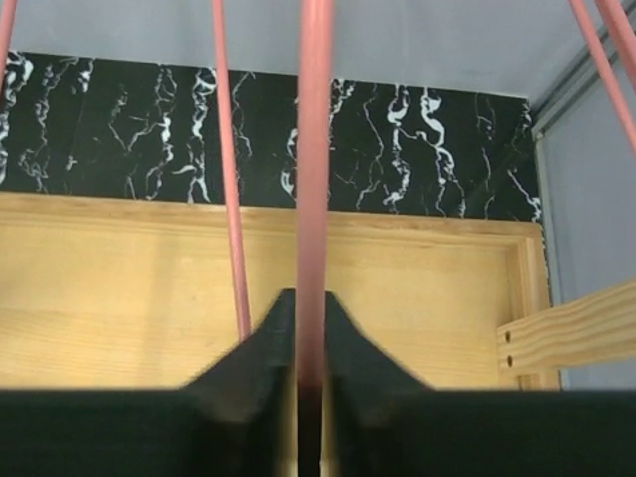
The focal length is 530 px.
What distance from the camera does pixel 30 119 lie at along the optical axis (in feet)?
1.80

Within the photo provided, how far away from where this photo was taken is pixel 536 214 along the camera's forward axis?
0.57m

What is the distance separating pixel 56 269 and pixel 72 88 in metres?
0.21

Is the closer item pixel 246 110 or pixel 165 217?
pixel 165 217

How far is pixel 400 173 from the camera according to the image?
57.3 cm

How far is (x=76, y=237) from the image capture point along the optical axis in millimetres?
506

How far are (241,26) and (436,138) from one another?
0.800ft

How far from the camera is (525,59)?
56.2cm

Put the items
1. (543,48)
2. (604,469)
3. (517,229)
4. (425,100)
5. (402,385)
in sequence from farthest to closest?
1. (425,100)
2. (543,48)
3. (517,229)
4. (402,385)
5. (604,469)

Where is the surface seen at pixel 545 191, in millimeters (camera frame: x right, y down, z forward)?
(253, -52, 581)

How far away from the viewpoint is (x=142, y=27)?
1.746ft

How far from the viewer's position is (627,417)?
3.3 centimetres

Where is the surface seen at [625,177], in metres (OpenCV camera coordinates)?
(0.287, -0.057, 0.487)

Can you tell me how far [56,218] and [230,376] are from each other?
1.507 ft

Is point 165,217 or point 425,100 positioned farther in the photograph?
point 425,100

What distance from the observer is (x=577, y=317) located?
0.38 metres

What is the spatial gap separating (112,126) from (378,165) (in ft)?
0.95
